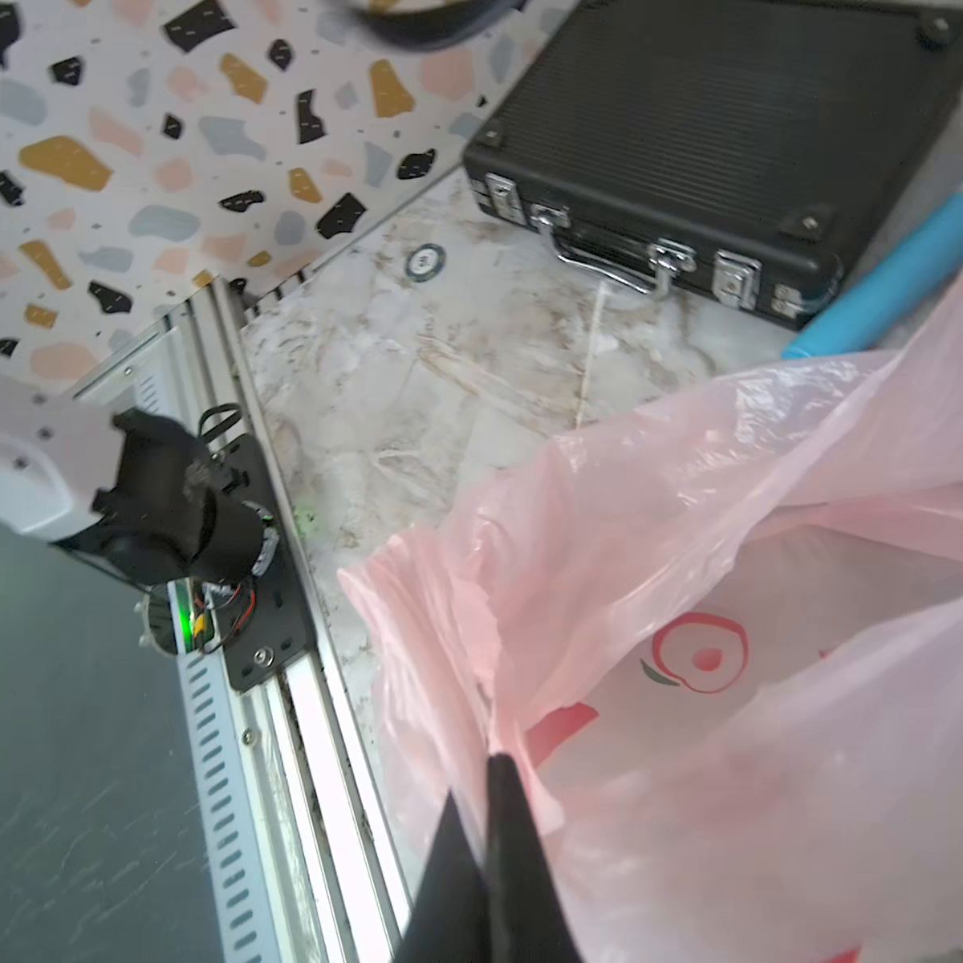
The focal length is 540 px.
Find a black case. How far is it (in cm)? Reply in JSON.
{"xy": [727, 141], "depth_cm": 35.6}
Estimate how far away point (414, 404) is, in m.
0.444
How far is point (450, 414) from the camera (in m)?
0.427
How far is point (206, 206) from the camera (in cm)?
54.0
